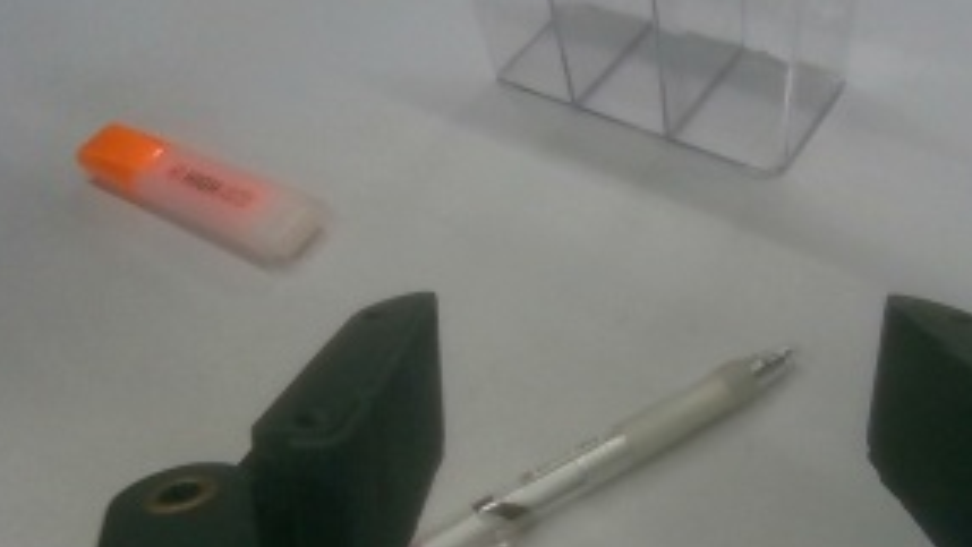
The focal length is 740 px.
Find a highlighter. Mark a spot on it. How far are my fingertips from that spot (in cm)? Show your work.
Where the fingertips would meet: pixel (648, 335), depth ≈ 11.2 cm
Highlighter: pixel (259, 215), depth ≈ 25.8 cm
Ahead = object depth - fingertip depth = 25.8 - 11.2 = 14.6 cm
Right of the fingertips ≈ -12.4 cm
Down from the fingertips ≈ -3.3 cm
Distance = √(ahead² + right² + down²) = √(14.6² + (-12.4)² + (-3.3)²) = 19.4 cm
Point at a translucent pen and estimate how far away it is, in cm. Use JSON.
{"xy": [467, 541], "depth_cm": 19.1}
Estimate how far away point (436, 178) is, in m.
0.274
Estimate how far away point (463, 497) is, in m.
0.200
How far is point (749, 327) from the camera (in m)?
0.218
